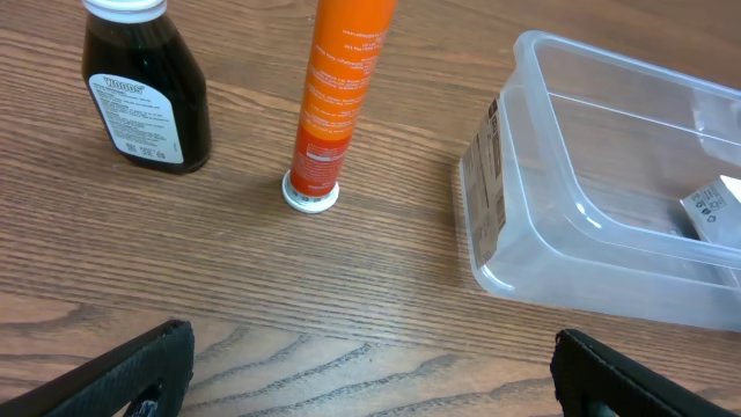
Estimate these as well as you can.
Is the printed label located at (489, 174) currently left of the gripper?
Answer:
No.
Looking at this image, is the white carton located at (712, 206) placed to the right or the left of the printed label located at (489, 174)?
Answer:
right
